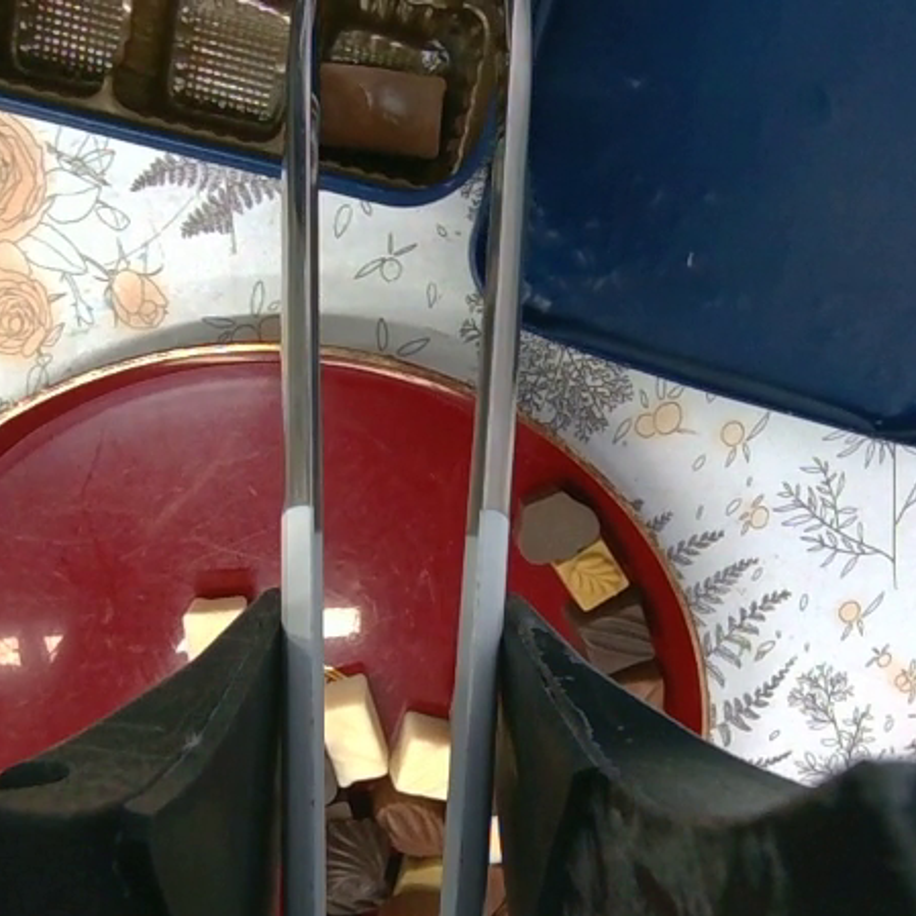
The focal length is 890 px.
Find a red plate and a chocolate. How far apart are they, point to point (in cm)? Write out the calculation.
Red plate: pixel (98, 511), depth: about 29.2 cm
Chocolate: pixel (355, 845), depth: about 31.7 cm
Difference in the image plane: about 14.7 cm
Depth difference = 31.7 - 29.2 = 2.5 cm
Distance = sqrt(difference in the image plane^2 + depth difference^2) = sqrt(14.7^2 + 2.5^2) = 14.9 cm
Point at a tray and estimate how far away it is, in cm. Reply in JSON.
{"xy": [831, 172], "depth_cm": 27.0}
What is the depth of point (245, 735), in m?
0.094
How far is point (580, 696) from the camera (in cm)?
9.6
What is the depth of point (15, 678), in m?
0.312
